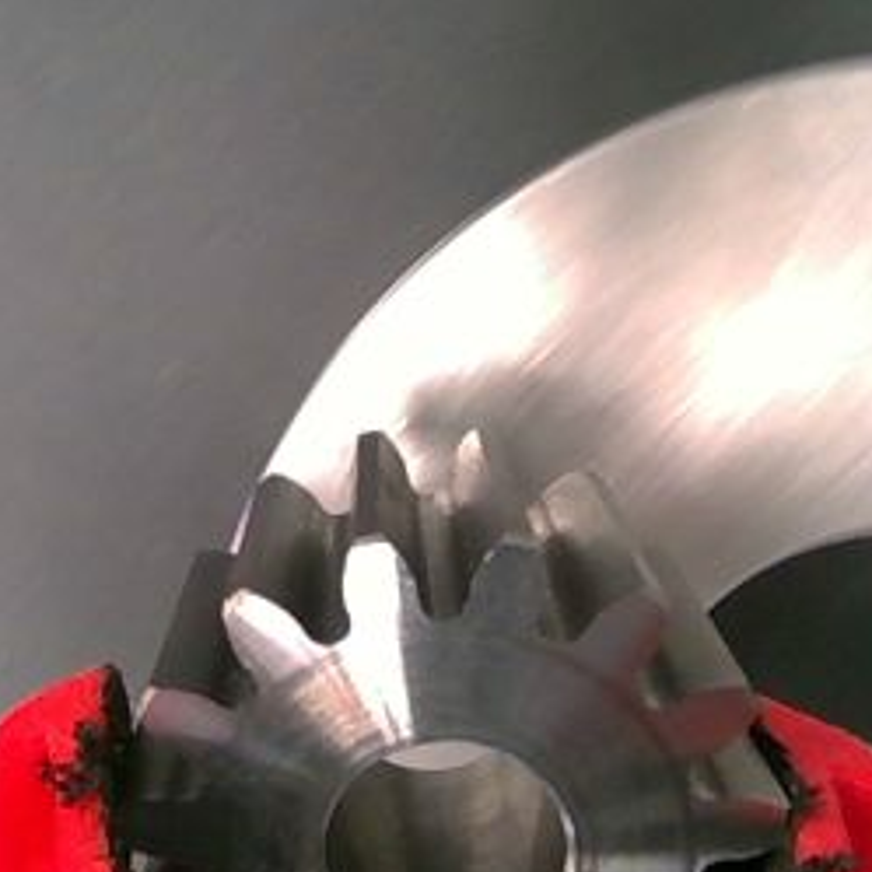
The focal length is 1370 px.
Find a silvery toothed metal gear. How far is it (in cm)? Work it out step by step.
Position in the image: (450, 772)
Edge pixels: (146, 707), (729, 861)
Size in pixels = sqrt((729 - 146)**2 + (861 - 707)**2) = 603 px
True size ~ 3.6 cm
Depth = focal length * true size / size in pixels = 1370 * 3.6 / 603 = 8.2 cm
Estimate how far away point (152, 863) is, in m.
0.086
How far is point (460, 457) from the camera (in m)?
0.124
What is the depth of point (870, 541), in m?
0.133
